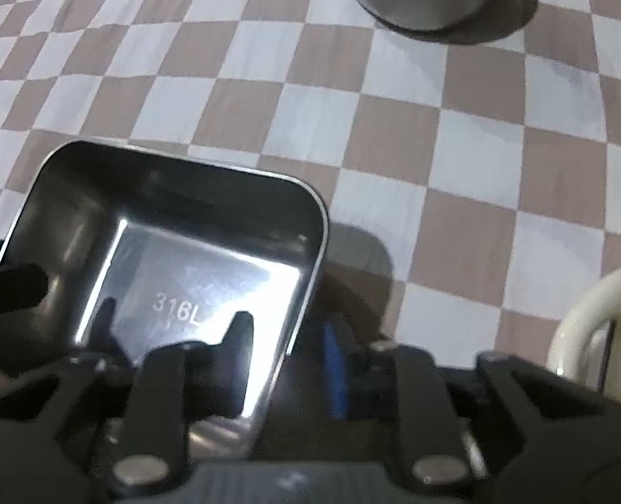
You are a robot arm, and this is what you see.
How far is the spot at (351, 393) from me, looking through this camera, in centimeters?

The camera is separated from the spot at (351, 393) by 9 cm.

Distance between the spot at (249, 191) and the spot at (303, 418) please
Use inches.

The segment joining the spot at (249, 191) and the spot at (303, 418) has a length of 3 in.

